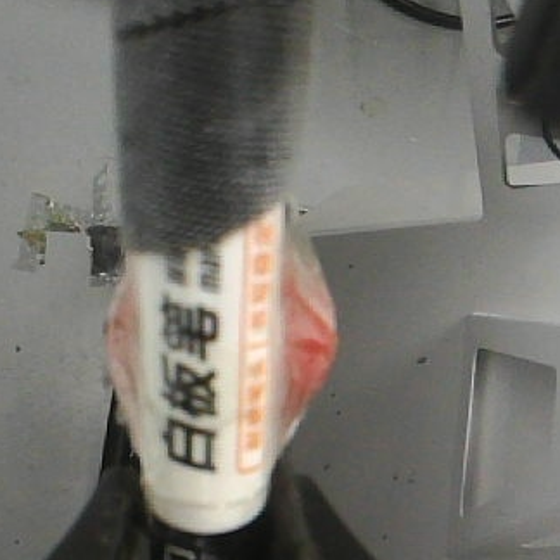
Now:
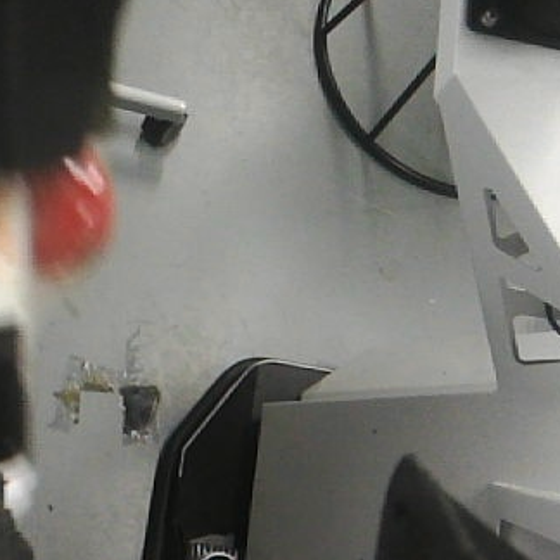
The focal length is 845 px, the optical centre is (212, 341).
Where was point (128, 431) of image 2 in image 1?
[97, 273]
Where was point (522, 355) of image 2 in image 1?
[512, 179]
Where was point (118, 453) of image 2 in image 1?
[87, 295]
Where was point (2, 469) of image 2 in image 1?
moved
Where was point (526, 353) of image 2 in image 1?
[516, 177]
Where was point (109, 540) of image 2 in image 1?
[79, 381]
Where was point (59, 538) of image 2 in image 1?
[28, 379]
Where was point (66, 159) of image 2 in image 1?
moved
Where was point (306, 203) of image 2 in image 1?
hidden
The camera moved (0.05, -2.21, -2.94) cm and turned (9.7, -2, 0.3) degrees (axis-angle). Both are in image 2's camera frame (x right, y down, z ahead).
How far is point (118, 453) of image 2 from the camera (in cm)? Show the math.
Match in image 1: (87, 295)
Lens distortion: small
Without the rotation = (87, 295) rotated by (-9.7, 2, -0.3) degrees = (117, 439)
Parallax in y = 439 − 453 = -14 px
Pixels from centre = 439 − 341 = 98 px
Depth = (focal length × move down − pixels from centre × move ahead) / parallax = (845 × (-2.21) − 98 × (-2.94)) / (-14) = (-1867.45 − (-288.12)) / (-14) = -1579.33 / (-14) = 112.8 cm
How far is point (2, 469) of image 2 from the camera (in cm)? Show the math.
Match in image 1: it moved, so can't triangulate
Depth by eye ≈ 15.7 cm
